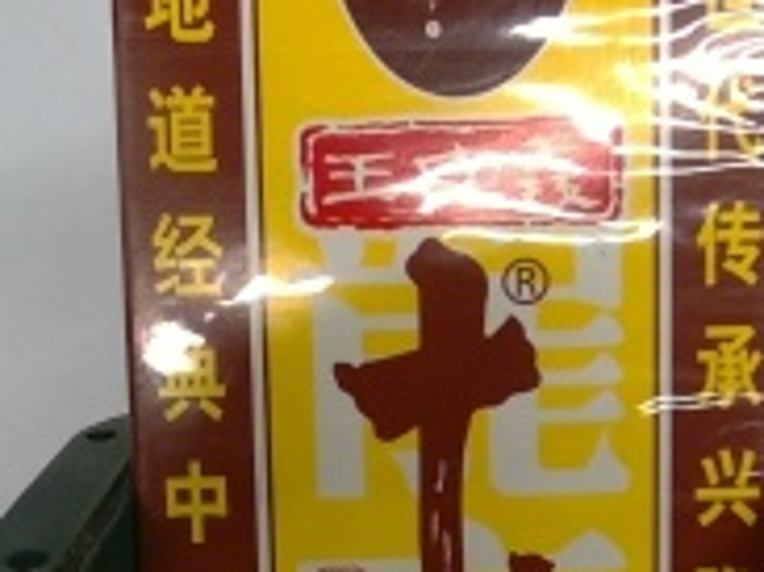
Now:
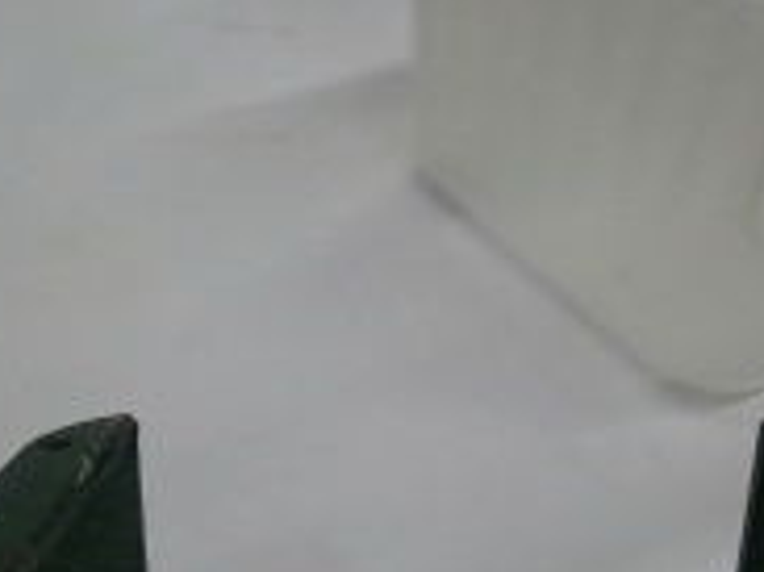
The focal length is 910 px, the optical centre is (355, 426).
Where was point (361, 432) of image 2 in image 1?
hidden
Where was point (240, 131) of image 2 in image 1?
out of view
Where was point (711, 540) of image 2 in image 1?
out of view
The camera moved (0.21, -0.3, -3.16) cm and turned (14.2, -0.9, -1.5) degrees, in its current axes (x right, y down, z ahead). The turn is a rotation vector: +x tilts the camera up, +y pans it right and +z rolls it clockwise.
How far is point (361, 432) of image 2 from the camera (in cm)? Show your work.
In image 1: hidden, so can't triangulate
Depth by eye ≈ 21.3 cm
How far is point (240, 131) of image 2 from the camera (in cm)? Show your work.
In image 1: out of view, so can't triangulate
Depth by eye ≈ 29.1 cm
